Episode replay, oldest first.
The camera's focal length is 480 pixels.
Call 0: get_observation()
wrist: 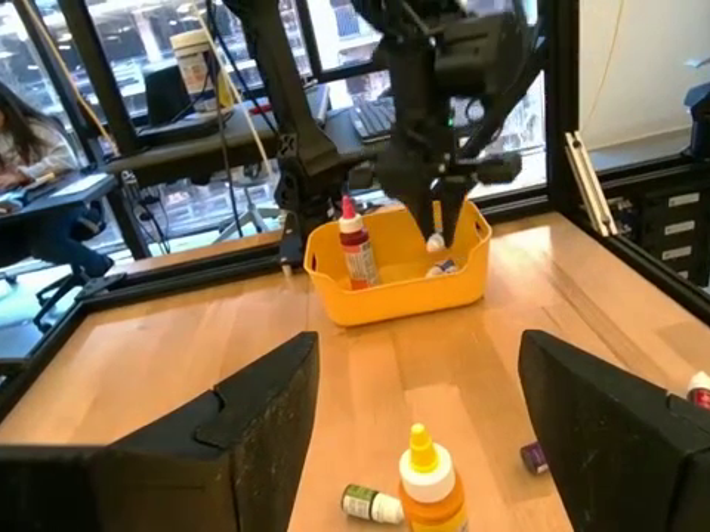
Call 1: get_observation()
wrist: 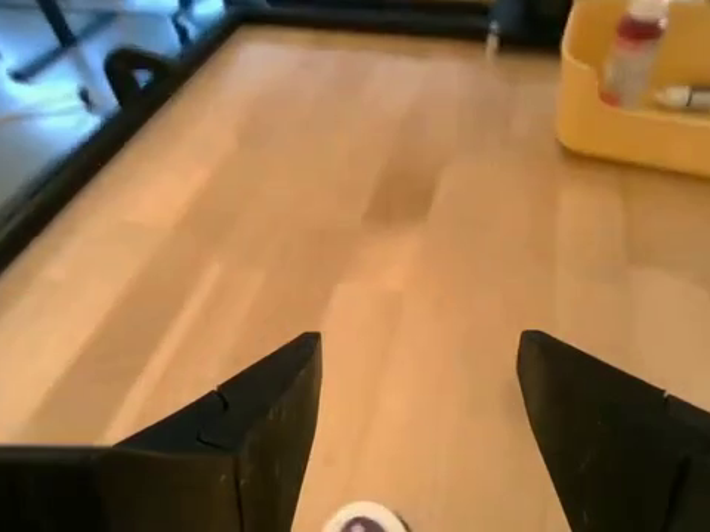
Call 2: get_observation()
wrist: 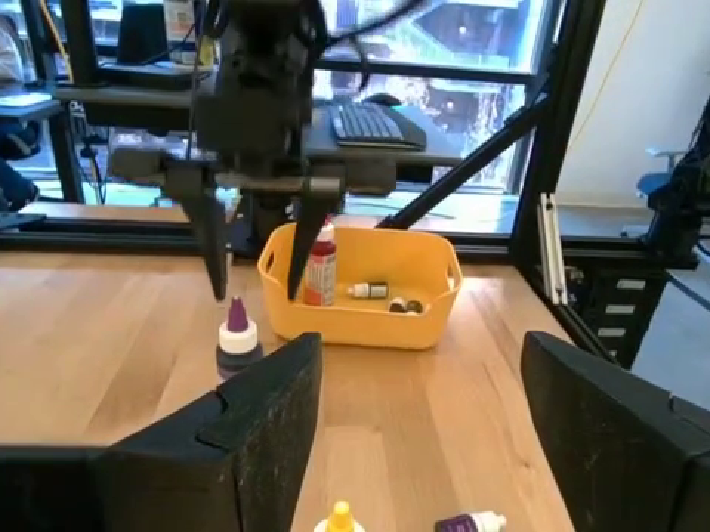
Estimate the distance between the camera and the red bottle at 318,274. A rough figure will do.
21in.
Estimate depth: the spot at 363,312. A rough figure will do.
18in.
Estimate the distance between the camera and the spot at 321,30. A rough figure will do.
12in.
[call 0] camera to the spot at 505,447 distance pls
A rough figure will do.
14in.
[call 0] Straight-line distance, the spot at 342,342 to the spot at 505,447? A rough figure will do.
8in.
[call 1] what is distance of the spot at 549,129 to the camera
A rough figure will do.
16in.
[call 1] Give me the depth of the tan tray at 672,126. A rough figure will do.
13in.
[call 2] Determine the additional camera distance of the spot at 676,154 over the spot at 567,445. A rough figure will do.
111in.
